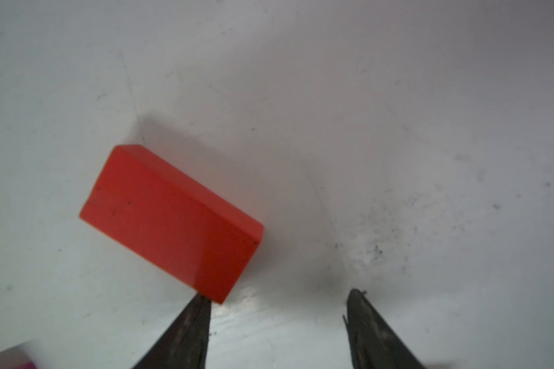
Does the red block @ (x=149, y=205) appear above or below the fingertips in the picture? above
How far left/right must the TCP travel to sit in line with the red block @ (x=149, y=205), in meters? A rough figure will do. 0.05 m left
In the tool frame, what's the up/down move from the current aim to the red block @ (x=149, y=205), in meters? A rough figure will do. 0.04 m up
